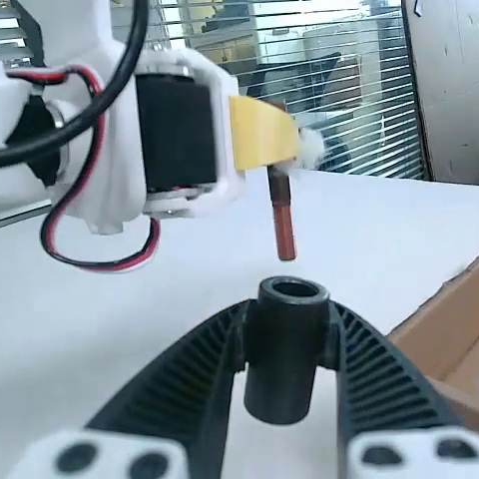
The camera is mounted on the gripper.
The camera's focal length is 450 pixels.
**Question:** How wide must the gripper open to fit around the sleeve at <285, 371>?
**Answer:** 2.1 cm

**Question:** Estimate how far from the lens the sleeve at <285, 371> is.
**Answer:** 11.4 cm

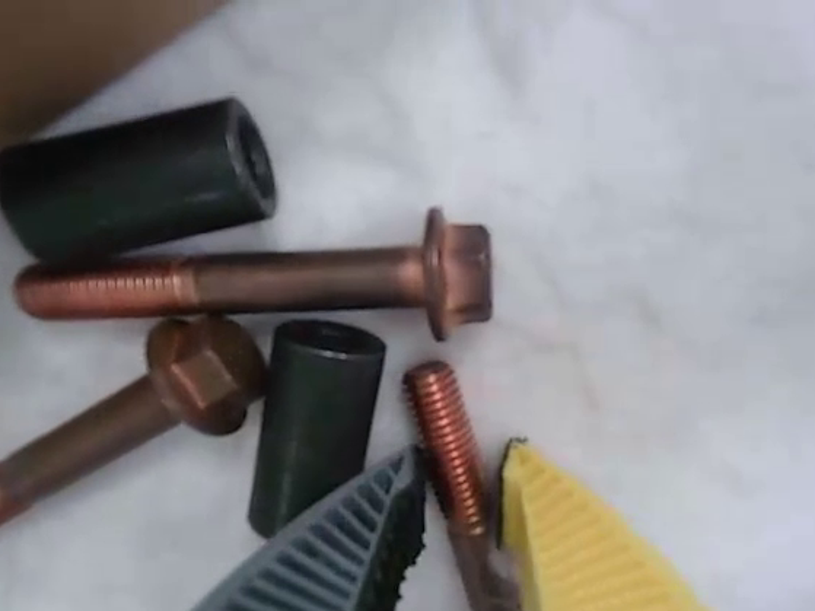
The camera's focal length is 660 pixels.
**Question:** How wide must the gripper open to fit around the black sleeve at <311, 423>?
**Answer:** 1.7 cm

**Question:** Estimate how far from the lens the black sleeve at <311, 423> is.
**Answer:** 10.2 cm

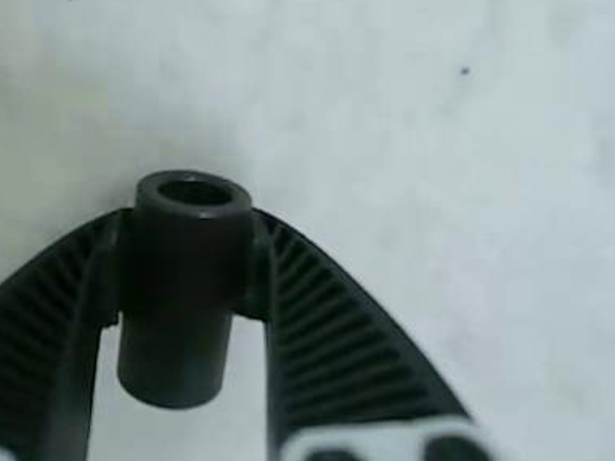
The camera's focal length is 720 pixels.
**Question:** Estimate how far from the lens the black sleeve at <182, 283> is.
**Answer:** 10.9 cm

